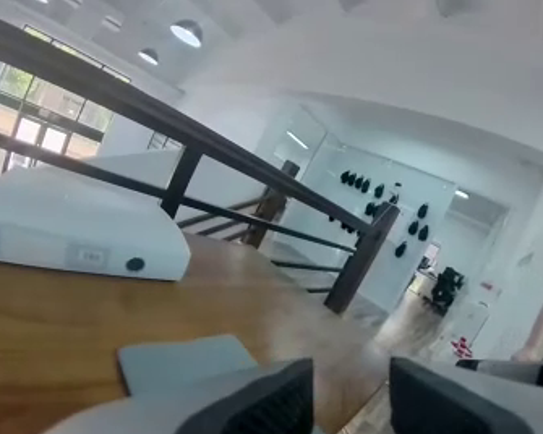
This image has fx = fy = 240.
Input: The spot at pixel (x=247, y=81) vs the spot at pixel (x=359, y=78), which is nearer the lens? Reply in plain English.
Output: Between the spot at pixel (x=359, y=78) and the spot at pixel (x=247, y=81), the nearer to the camera turns out to be the spot at pixel (x=359, y=78).
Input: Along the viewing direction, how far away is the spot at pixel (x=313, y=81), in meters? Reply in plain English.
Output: In camera coordinates, the spot at pixel (x=313, y=81) has a depth of 2.87 m.
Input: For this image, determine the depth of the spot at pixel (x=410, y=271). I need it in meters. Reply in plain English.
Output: The camera is separated from the spot at pixel (x=410, y=271) by 3.17 m.
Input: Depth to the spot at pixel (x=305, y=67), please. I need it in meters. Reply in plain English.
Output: The estimated depth of the spot at pixel (x=305, y=67) from the camera is 3.06 m.
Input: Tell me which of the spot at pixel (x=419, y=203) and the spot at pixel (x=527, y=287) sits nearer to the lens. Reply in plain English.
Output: Of the spot at pixel (x=419, y=203) and the spot at pixel (x=527, y=287), the lower depth value goes to the spot at pixel (x=527, y=287).
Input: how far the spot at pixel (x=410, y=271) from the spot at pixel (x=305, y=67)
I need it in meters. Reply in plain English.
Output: Straight-line distance, the spot at pixel (x=410, y=271) to the spot at pixel (x=305, y=67): 3.32 m.
